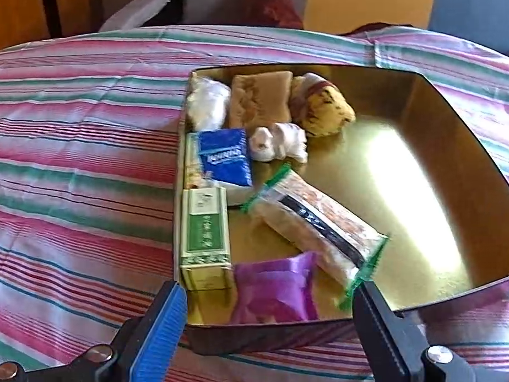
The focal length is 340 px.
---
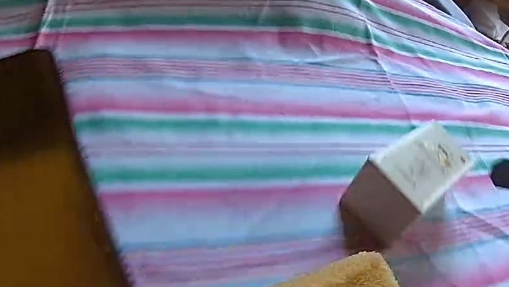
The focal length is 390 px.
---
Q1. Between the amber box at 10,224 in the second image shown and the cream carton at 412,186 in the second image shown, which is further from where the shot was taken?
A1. The cream carton

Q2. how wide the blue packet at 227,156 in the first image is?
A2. Roughly 4.4 cm

